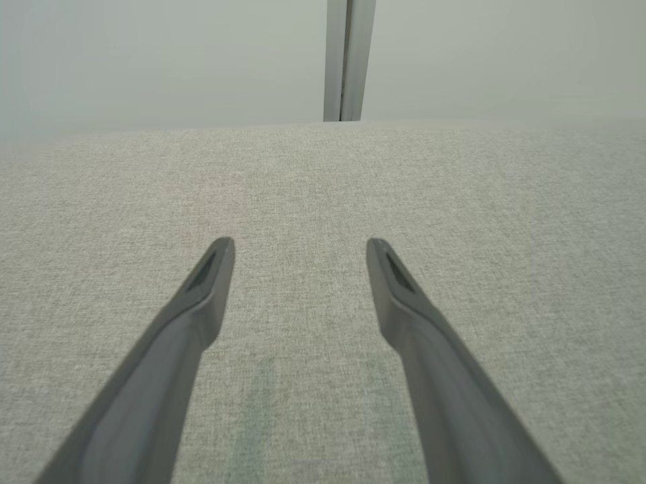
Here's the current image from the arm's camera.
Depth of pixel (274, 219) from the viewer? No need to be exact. Somewhere near 21 cm.
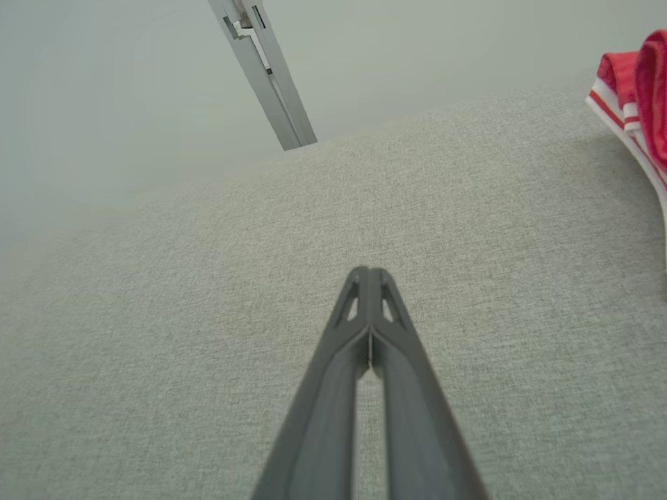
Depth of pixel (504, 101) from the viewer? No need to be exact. Somewhere near 33 cm.
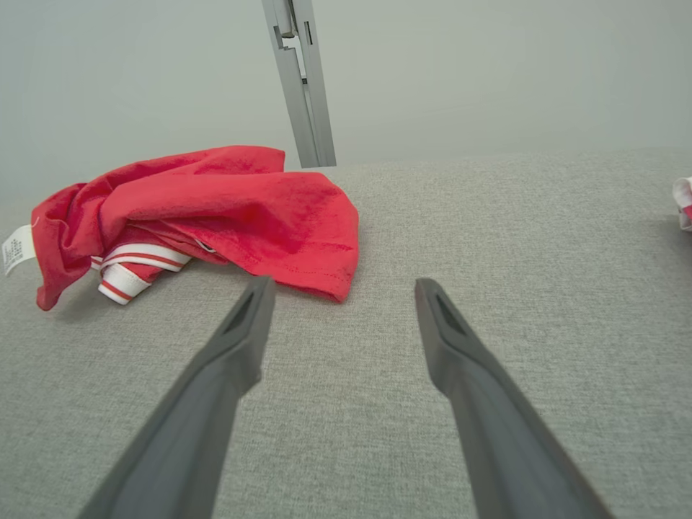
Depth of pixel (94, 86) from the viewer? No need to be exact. Somewhere near 69 cm.
